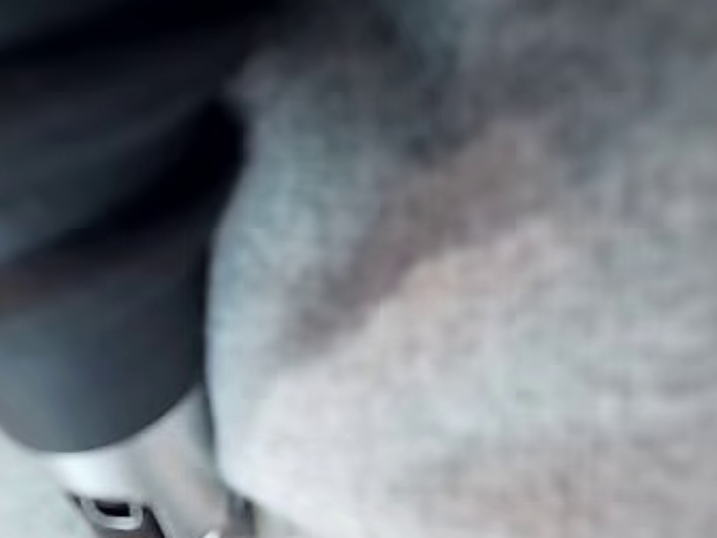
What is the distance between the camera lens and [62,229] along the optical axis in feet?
0.189

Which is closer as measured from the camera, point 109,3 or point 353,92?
point 109,3

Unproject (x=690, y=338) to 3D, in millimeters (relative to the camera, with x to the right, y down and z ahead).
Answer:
(29, 7, 64)

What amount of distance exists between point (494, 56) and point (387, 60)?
0.011 m

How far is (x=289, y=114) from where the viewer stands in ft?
0.247

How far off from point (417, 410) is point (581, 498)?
0.056ft

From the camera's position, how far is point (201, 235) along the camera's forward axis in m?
0.069

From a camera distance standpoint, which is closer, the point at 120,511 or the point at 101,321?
the point at 101,321

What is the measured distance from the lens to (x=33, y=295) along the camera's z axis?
57mm

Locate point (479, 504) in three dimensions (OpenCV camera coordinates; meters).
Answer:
(0.012, 0.024, 0.067)

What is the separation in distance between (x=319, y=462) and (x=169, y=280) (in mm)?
28

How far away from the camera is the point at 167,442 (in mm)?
79

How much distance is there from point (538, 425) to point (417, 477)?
0.044 ft

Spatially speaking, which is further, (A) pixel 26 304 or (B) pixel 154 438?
(B) pixel 154 438

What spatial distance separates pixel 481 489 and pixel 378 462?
0.036 feet

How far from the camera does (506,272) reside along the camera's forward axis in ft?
0.227

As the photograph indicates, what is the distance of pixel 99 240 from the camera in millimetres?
60

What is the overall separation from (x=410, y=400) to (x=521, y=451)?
1.2cm

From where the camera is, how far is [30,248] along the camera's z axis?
0.186ft

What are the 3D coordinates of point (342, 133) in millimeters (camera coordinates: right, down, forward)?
(-2, -15, 75)

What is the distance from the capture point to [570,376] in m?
0.066
